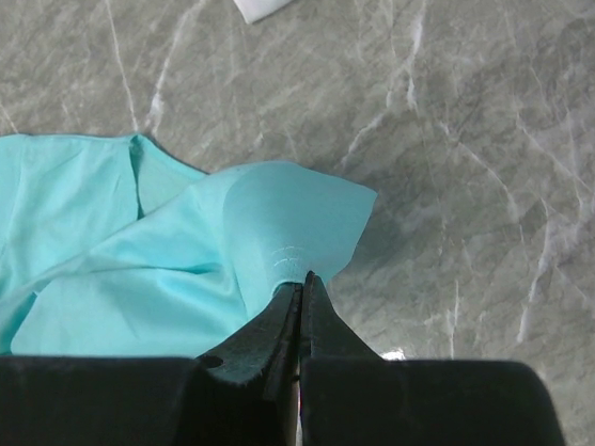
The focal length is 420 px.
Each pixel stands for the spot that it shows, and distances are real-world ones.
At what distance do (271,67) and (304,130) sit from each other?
0.188ft

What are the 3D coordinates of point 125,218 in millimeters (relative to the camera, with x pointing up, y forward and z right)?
(4, 387, -155)

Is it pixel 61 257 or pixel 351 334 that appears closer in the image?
pixel 351 334

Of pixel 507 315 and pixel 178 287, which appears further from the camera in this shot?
pixel 178 287

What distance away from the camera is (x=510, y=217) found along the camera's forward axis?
27.3cm

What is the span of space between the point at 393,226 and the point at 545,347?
12.9 cm

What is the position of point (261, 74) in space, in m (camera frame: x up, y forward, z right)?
(0.117, 0.334, -0.028)

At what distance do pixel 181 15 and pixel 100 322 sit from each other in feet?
0.87

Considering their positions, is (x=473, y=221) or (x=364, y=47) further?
(x=364, y=47)

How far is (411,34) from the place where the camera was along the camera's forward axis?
0.956 ft

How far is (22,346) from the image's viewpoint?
1.200 feet

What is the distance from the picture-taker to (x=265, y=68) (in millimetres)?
333

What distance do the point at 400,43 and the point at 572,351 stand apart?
0.785ft

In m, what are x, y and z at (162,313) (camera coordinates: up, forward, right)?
(-0.072, 0.339, -0.107)

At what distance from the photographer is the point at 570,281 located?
0.856 ft

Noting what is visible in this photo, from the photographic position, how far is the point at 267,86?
0.33 m

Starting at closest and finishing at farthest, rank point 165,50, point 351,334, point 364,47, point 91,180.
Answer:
point 351,334
point 364,47
point 165,50
point 91,180

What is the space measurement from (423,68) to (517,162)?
91mm

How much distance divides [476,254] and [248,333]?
231mm

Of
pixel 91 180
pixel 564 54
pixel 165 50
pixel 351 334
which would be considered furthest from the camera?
pixel 91 180

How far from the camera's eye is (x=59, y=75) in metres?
0.41

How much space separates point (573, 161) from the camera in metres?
0.26

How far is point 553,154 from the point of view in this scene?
262mm
